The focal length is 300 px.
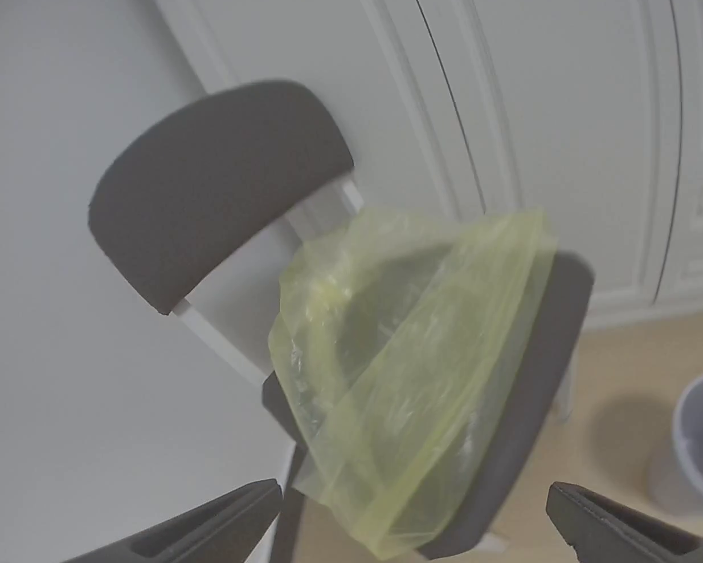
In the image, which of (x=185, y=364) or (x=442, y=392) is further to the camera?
(x=185, y=364)

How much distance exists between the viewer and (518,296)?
0.260 meters

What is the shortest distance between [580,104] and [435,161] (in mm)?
267

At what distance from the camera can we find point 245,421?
0.671m

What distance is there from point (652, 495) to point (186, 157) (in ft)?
3.145

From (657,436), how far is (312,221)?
34.99 inches

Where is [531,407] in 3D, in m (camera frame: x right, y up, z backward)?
(0.157, -0.107, -0.211)

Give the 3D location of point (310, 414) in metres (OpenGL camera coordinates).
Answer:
(-0.040, -0.116, -0.249)

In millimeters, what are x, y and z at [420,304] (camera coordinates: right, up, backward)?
(74, -24, -314)

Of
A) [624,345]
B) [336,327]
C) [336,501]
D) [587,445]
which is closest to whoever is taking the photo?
[336,501]

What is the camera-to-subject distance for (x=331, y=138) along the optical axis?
48.6 cm

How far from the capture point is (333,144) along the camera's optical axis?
19.21 inches

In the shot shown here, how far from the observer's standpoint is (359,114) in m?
0.490

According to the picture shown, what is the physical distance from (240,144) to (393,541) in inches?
19.03

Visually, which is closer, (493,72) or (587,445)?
(493,72)

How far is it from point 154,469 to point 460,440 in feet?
1.919

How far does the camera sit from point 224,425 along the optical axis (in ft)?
2.034

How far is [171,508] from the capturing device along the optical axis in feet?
1.445

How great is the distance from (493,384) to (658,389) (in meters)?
0.625

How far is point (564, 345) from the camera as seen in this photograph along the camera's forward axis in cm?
24.3

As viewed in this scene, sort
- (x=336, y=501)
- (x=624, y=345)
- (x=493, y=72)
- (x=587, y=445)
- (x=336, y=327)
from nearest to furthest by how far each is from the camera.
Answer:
(x=336, y=501), (x=336, y=327), (x=493, y=72), (x=587, y=445), (x=624, y=345)

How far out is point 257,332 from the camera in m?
0.783

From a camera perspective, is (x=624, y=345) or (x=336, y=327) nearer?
(x=336, y=327)
